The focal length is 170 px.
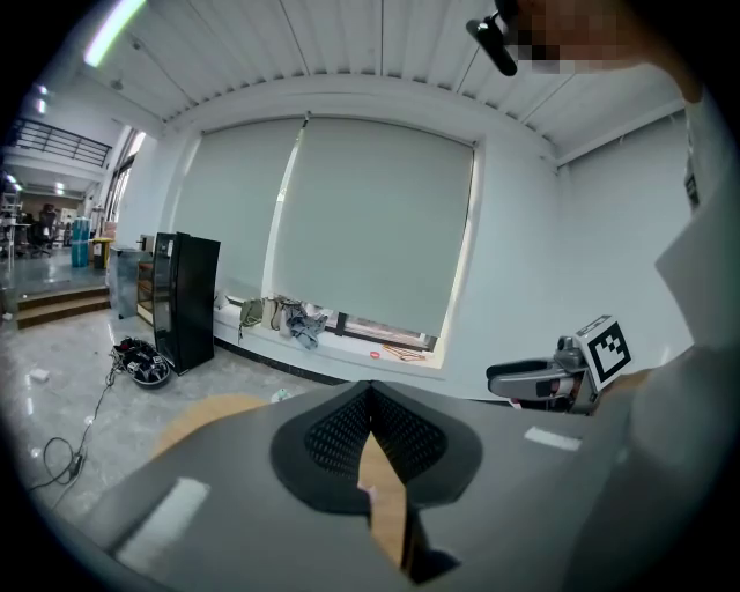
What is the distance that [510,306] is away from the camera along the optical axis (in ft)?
4.280

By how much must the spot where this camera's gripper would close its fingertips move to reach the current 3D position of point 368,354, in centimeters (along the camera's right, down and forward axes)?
(-1.4, 44.8, 130.4)

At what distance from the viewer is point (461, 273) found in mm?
1413

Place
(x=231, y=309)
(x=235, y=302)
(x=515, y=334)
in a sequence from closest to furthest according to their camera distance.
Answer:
(x=515, y=334) < (x=231, y=309) < (x=235, y=302)

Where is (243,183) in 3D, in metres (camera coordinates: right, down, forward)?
(-1.370, -1.219, 1.466)

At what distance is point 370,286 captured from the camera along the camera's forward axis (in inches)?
60.11

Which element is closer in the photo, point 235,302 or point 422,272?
point 422,272

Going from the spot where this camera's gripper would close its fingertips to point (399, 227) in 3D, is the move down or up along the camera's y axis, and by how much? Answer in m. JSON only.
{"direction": "up", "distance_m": 0.643}

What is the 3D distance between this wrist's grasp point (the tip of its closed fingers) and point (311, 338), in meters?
1.307

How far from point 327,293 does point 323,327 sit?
0.343 meters

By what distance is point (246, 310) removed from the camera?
53.74 inches

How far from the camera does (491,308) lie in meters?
1.313

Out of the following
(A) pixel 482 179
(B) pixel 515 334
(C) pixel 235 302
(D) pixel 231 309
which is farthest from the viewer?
(C) pixel 235 302

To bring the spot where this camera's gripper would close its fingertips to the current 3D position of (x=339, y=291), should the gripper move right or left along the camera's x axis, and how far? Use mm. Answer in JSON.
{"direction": "left", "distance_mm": 275}

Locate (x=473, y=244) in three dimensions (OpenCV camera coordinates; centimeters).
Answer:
(86.5, -41.6, 129.0)

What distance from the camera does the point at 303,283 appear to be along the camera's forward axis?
1.562m

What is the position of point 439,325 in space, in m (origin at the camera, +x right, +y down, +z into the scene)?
(0.655, 0.286, 1.532)

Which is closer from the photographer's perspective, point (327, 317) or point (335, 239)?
point (335, 239)

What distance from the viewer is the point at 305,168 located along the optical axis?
4.671 ft

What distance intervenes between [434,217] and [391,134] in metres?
0.953

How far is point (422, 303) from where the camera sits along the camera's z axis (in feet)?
4.982

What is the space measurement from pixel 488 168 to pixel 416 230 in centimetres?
90.4

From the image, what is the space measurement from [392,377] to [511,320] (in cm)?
119.7

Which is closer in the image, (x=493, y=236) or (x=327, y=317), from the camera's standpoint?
(x=493, y=236)

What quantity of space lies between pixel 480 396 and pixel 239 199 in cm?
323.1

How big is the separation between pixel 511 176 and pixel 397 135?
3.791 feet

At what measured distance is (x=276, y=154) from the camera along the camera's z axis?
4.644 feet
